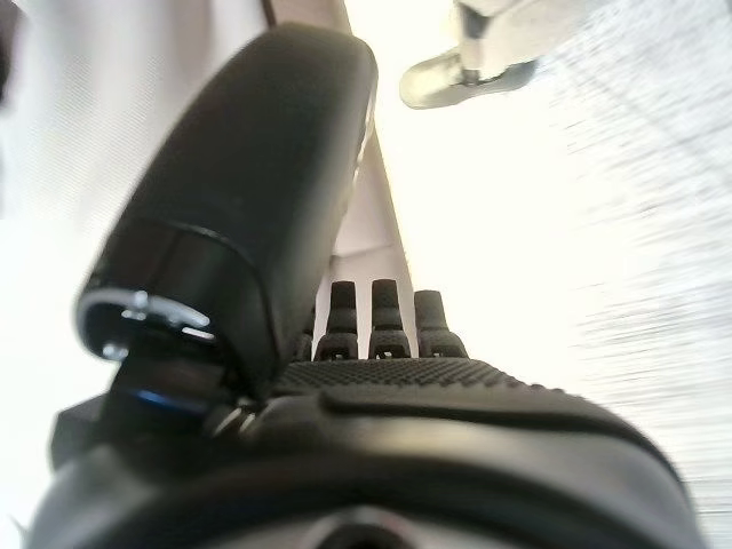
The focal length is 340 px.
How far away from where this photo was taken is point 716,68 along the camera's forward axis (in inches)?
16.92

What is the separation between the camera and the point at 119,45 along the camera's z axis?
31.2 centimetres

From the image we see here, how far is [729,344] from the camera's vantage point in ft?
1.68

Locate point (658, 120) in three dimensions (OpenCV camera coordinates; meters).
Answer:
(0.440, -0.209, 0.470)

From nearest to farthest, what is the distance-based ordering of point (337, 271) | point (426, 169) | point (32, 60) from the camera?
point (32, 60) → point (337, 271) → point (426, 169)

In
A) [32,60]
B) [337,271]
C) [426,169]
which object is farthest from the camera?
[426,169]

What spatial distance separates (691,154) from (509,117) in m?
0.24

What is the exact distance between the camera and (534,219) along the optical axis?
1.859 feet

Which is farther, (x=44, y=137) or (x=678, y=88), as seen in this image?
(x=678, y=88)

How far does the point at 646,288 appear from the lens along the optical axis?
1.752 feet

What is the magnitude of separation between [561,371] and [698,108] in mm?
440

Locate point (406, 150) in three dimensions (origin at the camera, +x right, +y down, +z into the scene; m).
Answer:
(0.123, -0.218, 0.615)

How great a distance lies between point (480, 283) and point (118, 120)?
58.2cm

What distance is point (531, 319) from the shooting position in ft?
2.03

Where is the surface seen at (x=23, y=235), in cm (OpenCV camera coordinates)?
(-30.5, -3.7, 33.6)

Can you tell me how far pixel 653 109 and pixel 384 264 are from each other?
42.4 centimetres

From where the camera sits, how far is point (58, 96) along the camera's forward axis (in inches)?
12.12

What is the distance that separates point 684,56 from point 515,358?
19.92 inches

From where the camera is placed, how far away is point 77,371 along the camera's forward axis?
1.222ft

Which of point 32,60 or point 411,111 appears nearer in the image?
point 32,60

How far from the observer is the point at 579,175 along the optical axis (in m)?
0.53

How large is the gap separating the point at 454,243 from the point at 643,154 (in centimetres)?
28.4

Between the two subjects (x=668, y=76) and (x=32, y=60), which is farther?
(x=668, y=76)
